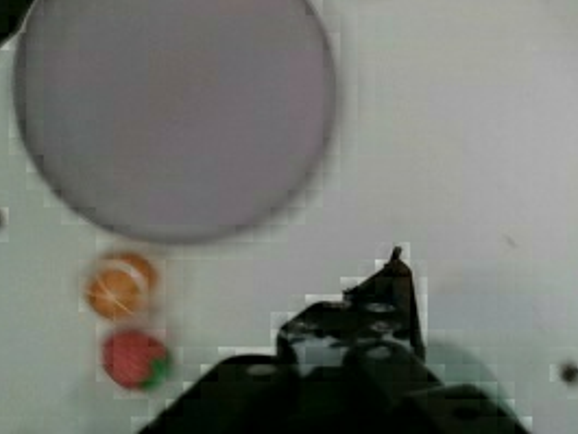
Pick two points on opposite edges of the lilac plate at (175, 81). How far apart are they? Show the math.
True span ~ 25.4 cm
Opposite edges: (14, 85), (334, 85)
Apparent span = 334 - 14 = 320 px
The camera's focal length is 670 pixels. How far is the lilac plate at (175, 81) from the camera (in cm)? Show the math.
Depth = focal length * true span / apparent span = 670 * 25.4 / 320 = 53.2 cm
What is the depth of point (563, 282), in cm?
54.5
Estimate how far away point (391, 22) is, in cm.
55.5
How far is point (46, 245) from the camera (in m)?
0.545
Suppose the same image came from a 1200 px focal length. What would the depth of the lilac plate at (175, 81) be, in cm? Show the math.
Depth = focal length * true span / apparent span = 1200 * 25.4 / 320 = 95.2 cm
